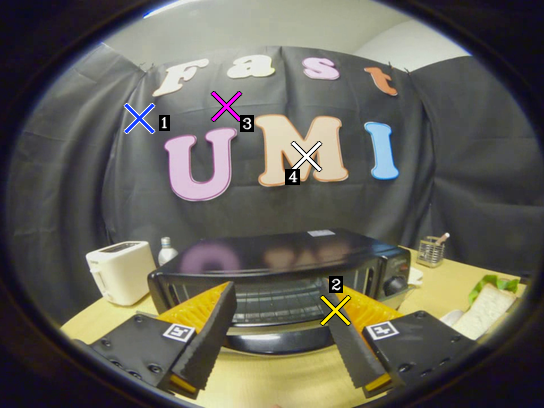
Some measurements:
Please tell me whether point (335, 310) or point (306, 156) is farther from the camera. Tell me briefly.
Farther: point (306, 156)
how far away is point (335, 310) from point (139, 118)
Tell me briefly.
1017 millimetres
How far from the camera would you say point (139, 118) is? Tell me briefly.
About 620 millimetres from the camera.
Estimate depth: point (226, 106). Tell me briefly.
Maybe 657 millimetres.
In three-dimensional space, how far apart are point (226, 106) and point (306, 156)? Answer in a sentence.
My estimate is 414 millimetres.
